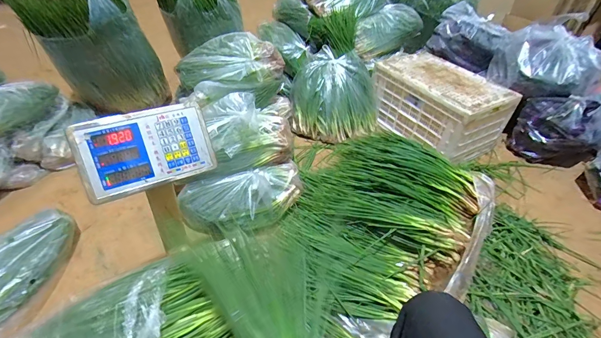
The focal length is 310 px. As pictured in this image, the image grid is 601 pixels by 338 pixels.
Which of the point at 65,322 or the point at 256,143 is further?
the point at 256,143

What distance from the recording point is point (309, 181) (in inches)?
44.24

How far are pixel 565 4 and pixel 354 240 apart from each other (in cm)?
206.4

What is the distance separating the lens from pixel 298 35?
1.690 meters

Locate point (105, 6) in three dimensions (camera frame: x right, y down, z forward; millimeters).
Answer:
(-719, -598, 1159)

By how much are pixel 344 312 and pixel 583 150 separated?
1289mm

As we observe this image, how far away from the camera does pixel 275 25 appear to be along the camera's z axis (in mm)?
1739

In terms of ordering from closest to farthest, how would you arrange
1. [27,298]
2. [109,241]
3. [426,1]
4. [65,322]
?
[65,322] → [27,298] → [109,241] → [426,1]

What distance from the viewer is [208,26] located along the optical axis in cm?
154.3

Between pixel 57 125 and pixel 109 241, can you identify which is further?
pixel 57 125

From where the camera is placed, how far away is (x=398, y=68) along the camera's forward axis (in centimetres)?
146.7

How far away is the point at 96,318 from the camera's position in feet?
1.624

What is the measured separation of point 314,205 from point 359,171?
0.620 ft

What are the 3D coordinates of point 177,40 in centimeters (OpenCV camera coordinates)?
(-64.2, -67.0, 164.5)

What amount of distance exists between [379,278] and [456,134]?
0.724m

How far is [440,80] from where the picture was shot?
4.490 feet

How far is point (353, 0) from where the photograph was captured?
5.073 feet

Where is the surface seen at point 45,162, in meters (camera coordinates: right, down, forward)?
(-0.983, -0.025, 1.212)

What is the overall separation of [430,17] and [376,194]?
158.6cm

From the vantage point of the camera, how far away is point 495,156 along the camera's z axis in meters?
1.489

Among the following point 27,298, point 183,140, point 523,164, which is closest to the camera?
point 183,140

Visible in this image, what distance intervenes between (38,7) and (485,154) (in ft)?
6.241

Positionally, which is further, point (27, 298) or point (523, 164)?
point (523, 164)
